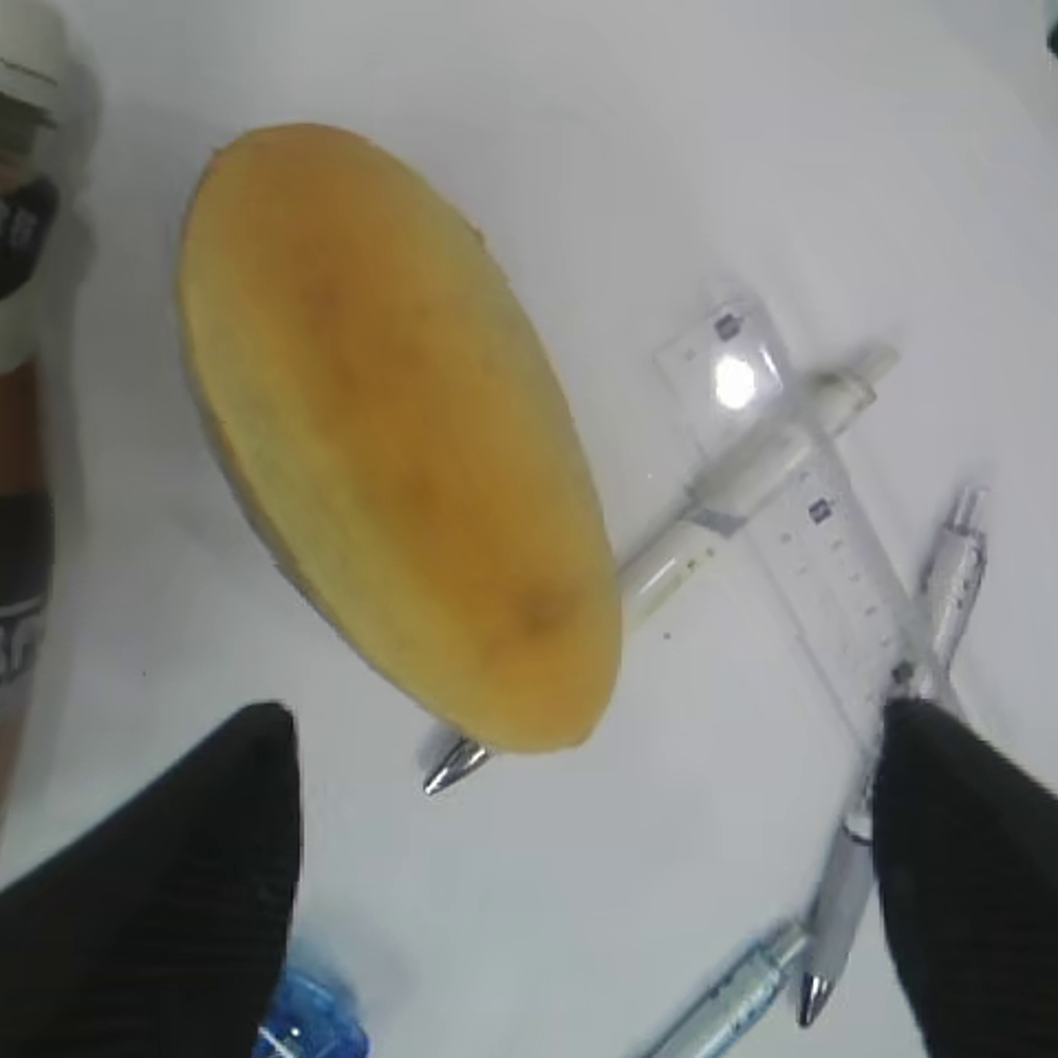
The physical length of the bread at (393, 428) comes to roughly 0.115m.
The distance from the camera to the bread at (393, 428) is 0.168m.
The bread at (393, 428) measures 0.057m across.
